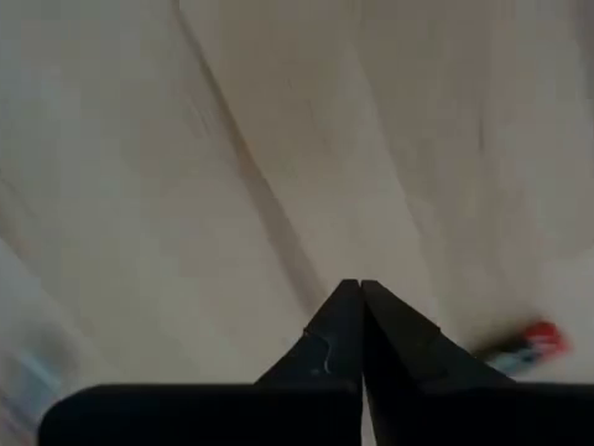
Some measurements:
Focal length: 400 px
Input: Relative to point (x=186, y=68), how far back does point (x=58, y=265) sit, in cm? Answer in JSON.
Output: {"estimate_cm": 2.6}
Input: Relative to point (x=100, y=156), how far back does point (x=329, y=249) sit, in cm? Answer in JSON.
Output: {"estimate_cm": 2.2}
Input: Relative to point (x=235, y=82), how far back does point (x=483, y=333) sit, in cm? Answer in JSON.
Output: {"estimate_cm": 5.5}
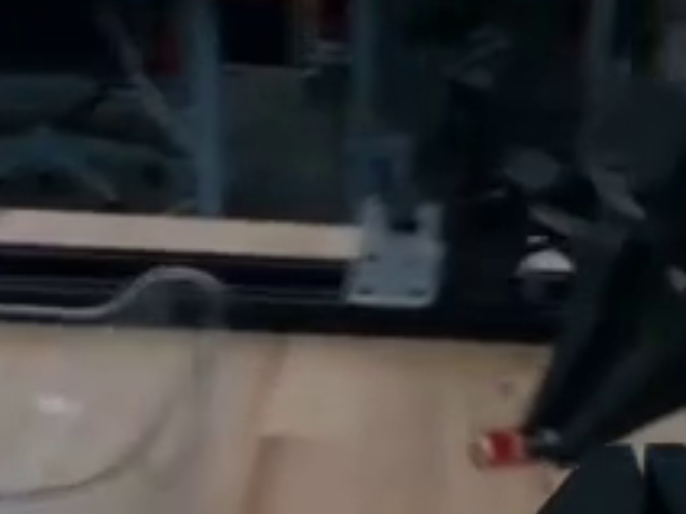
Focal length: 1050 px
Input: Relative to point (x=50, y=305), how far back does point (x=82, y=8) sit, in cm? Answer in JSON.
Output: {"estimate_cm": 273.8}
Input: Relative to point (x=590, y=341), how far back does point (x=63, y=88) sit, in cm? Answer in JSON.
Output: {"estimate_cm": 320.8}
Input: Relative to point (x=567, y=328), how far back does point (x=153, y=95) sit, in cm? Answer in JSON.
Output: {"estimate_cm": 298.4}
